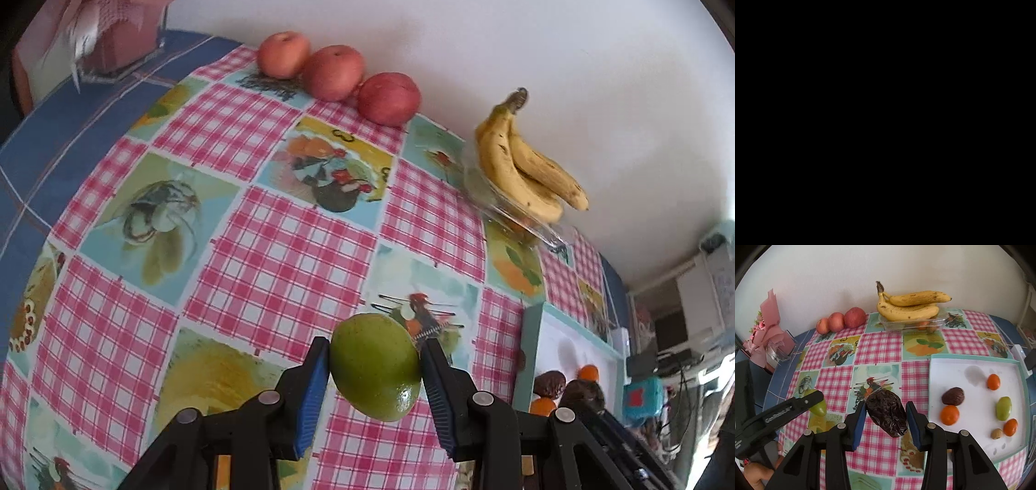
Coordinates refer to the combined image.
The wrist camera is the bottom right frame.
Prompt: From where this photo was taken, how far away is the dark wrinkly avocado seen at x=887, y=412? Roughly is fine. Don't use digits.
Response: One hundred six millimetres

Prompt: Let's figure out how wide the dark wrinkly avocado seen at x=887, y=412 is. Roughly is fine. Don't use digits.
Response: Thirty-four millimetres

